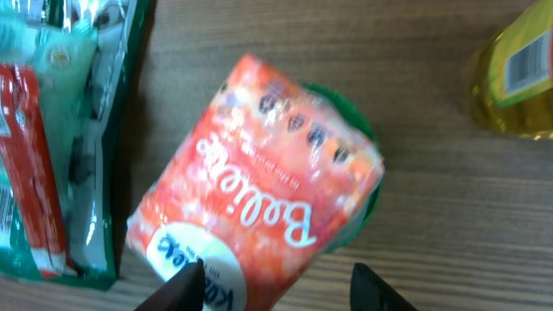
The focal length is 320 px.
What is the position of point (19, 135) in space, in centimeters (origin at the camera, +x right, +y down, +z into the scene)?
(-14.4, -1.1, 18.0)

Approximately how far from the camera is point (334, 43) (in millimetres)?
198

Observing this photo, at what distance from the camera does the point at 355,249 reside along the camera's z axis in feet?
0.632

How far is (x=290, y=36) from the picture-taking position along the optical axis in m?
0.205

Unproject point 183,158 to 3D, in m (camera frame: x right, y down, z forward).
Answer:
(-0.028, 0.001, 0.099)

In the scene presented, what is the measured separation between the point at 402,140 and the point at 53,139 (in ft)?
0.706

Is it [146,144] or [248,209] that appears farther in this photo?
[146,144]

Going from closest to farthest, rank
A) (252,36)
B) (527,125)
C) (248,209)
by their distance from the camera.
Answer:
(248,209), (527,125), (252,36)

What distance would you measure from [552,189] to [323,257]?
12.8 centimetres

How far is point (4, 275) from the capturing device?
10.21 inches

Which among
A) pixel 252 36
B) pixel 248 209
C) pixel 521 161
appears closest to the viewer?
pixel 248 209

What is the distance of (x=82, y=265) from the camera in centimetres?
23.0

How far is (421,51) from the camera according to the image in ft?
0.608

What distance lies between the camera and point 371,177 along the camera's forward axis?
8.7cm

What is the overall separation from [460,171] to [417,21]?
8.9 centimetres

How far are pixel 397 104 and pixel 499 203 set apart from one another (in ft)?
0.254

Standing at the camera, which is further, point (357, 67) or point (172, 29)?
point (172, 29)

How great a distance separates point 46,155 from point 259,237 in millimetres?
163

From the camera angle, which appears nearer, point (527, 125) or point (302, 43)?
point (527, 125)

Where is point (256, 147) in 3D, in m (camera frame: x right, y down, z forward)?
(-0.006, -0.002, 0.092)

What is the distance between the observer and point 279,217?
9.0cm

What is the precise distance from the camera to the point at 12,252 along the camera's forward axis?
0.239 meters

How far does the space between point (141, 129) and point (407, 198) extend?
0.597 ft
